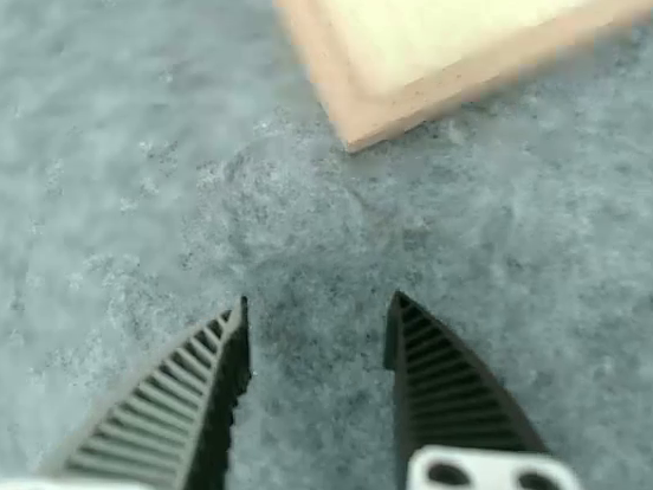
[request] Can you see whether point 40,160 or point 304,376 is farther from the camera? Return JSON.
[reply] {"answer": "point 40,160"}
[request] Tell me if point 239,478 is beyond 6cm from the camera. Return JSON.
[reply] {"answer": true}
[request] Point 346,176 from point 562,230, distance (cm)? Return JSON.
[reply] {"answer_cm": 5.4}
